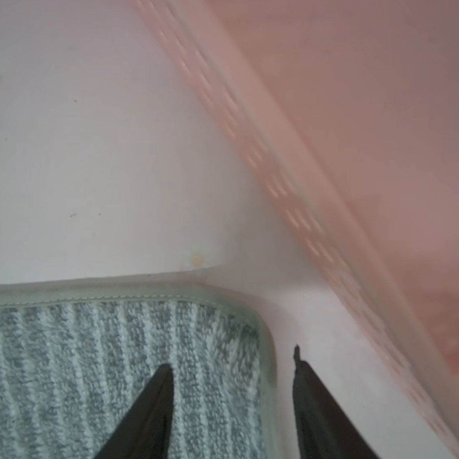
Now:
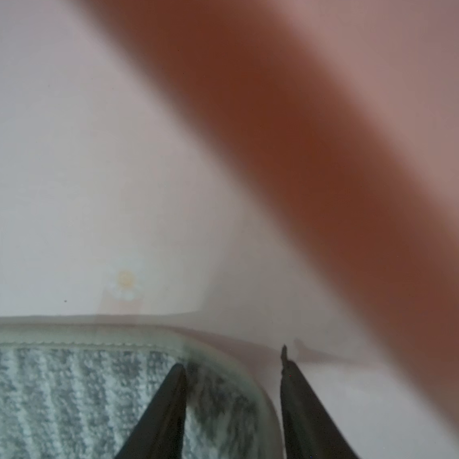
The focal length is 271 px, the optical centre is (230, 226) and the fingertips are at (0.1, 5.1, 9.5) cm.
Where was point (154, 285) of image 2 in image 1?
[217, 264]
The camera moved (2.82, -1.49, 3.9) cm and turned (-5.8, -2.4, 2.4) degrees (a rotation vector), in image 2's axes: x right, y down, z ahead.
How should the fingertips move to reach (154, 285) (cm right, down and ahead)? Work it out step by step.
Same point in image 1: (217, 264)
Lens distortion: small
Corrected for the turn = (217, 264) rotated by (5.8, 2.4, -2.4) degrees = (229, 237)
Shift in x = 229 - 154 = 75 px
Pixels from centre = 229 - 230 = -1 px
Depth = (focal length * move right - pixels from centre * move ahead) / shift = (271 * 2.82 - (-1) * 3.9) / 75 = (764.22 - (-3.9)) / 75 = 768.12 / 75 = 10.2 cm
Right of the camera = (x - centre x) * depth / focal length = (154 - 230) * 10.2 / 271 = -2.9 cm
Down from the camera = (y - centre y) * depth / focal length = (285 - 226) * 10.2 / 271 = 2.2 cm
From the fingertips = (right, down, depth) - fingertips = (-2.9, 2.2, 10.2) - (0.1, 5.1, 9.5) = (-3.0, -2.9, 0.7) cm
Is that point where the fingertips would close? no
